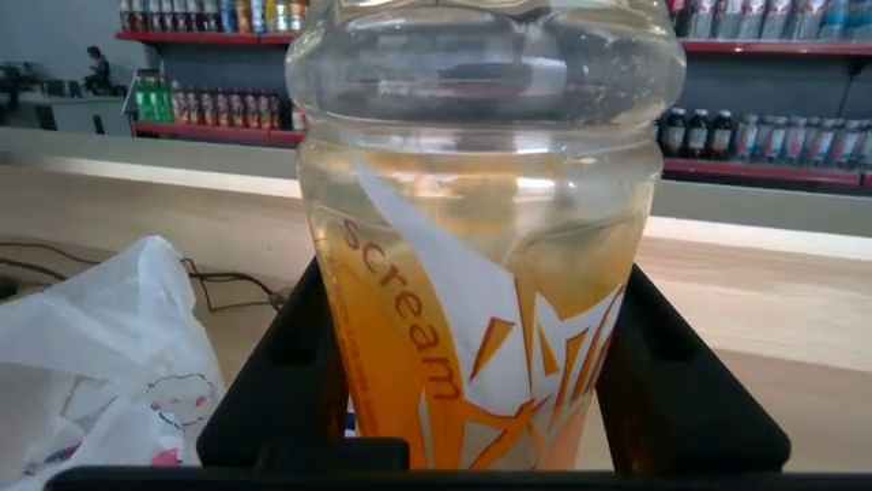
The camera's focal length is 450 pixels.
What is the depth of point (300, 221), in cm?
50.3
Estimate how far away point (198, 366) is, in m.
0.353
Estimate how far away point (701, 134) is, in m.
1.546
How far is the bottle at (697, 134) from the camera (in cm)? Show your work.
Real span: about 16.8 cm
Edge pixels: (695, 158), (700, 110)
Apparent span = sqrt((700 - 695)^2 + (158 - 110)^2) = 48 px
Distance from the camera = focal length * real span / apparent span = 450 * 16.8 / 48 = 157.5 cm
